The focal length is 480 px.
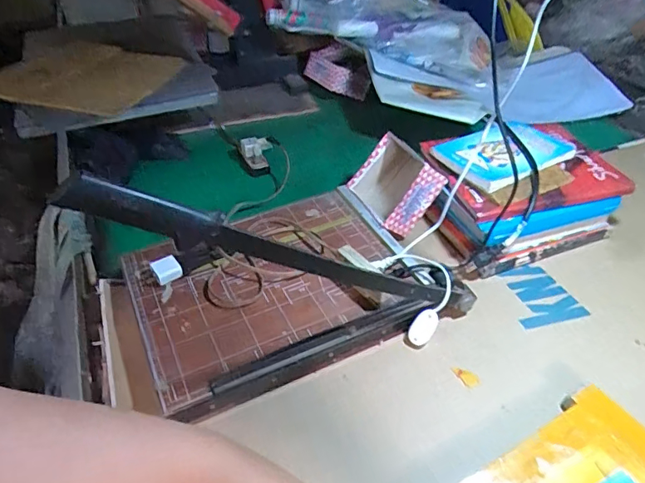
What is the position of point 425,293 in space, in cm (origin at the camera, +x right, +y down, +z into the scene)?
(13.8, 7.0, 64.4)

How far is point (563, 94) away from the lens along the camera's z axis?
3.870 ft

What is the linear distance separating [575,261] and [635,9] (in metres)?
1.967

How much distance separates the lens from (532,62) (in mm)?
1263

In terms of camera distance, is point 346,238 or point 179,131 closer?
point 346,238

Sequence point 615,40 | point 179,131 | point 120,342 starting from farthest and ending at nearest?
point 615,40
point 179,131
point 120,342

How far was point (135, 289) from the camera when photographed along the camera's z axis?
690mm

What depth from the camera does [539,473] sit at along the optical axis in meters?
0.507

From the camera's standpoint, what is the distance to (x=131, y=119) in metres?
0.994

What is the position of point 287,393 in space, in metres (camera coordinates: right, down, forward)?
(-0.044, 0.191, 0.599)

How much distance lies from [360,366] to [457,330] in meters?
0.156

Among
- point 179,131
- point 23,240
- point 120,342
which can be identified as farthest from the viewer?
point 23,240

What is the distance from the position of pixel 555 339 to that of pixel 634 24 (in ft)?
6.690

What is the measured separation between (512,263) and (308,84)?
714 mm

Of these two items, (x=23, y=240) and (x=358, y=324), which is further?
(x=23, y=240)

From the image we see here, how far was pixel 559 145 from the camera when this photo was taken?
0.809m

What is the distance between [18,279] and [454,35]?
1713 millimetres

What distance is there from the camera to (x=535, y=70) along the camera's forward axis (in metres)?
1.252

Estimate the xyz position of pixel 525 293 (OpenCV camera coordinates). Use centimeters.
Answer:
(30.8, 7.9, 72.4)

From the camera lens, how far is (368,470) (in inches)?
21.28

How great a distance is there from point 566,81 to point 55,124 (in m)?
1.195

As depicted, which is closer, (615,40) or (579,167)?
(579,167)

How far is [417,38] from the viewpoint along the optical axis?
1.147 metres
